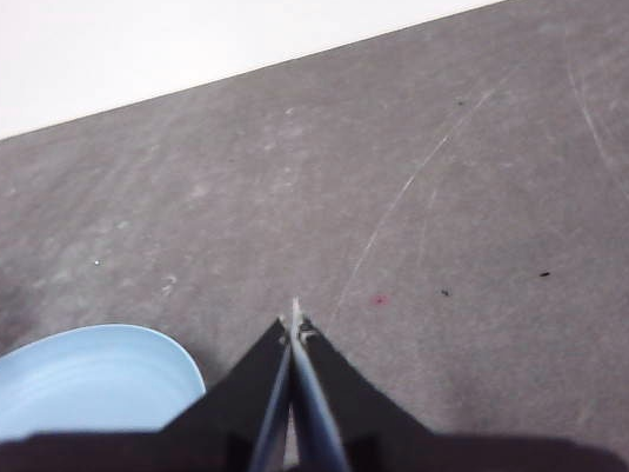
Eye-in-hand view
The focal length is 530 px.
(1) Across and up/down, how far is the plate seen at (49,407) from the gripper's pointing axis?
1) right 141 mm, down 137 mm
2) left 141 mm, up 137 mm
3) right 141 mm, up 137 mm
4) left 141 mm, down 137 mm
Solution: 4)
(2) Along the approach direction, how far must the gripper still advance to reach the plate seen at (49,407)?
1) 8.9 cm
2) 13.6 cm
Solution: 2)
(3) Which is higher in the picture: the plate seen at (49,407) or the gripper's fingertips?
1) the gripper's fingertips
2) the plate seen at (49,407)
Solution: 1)
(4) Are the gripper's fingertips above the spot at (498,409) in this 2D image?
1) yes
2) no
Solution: 1)
